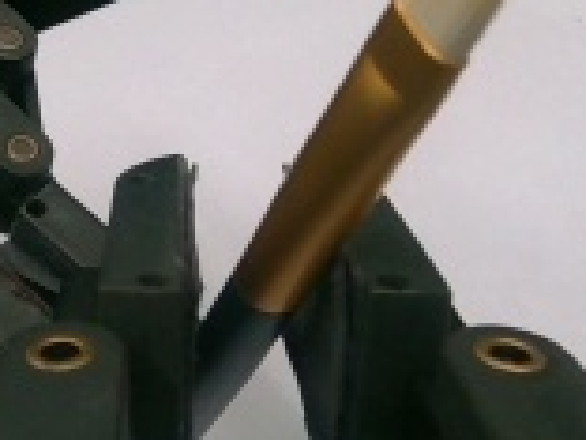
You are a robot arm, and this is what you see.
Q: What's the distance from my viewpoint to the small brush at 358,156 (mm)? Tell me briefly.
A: From the viewpoint of this photo, the small brush at 358,156 is 75 mm away.
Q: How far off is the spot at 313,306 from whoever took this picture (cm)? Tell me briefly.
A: Seen from the camera, the spot at 313,306 lies at a depth of 9.4 cm.
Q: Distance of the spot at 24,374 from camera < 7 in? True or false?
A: true
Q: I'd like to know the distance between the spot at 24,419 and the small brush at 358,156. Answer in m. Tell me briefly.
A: The distance separating the spot at 24,419 and the small brush at 358,156 is roughly 0.037 m.
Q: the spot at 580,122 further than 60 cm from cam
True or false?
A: false
